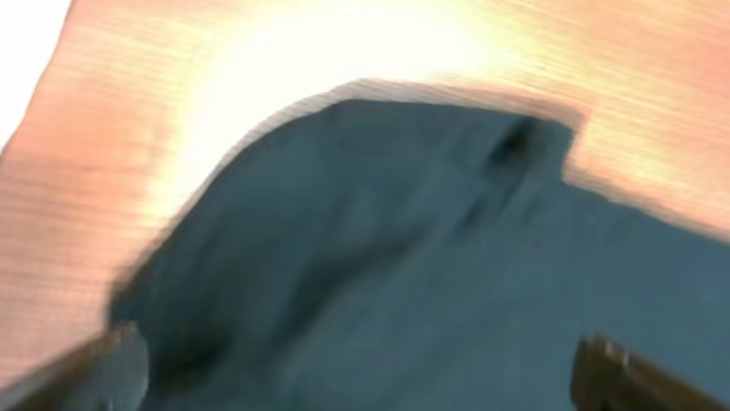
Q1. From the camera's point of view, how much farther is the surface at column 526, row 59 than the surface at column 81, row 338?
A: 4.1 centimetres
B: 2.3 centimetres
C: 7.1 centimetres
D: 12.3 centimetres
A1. C

